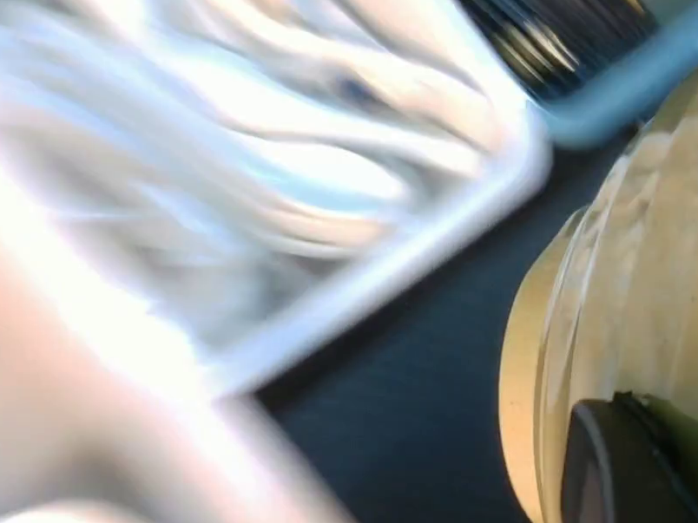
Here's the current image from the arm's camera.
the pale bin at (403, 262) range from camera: 382 mm
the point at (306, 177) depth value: 371 mm
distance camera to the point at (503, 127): 391 mm
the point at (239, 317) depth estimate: 357 mm
